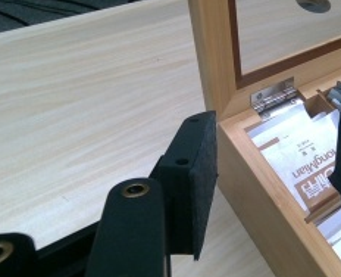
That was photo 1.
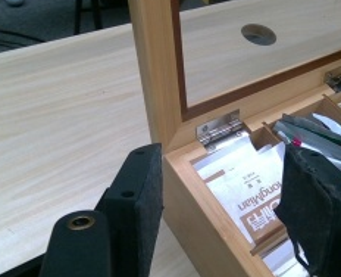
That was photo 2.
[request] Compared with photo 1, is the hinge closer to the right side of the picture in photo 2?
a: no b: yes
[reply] a
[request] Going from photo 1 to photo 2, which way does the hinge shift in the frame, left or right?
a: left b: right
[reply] a
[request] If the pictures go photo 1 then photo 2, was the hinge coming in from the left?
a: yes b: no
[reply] b
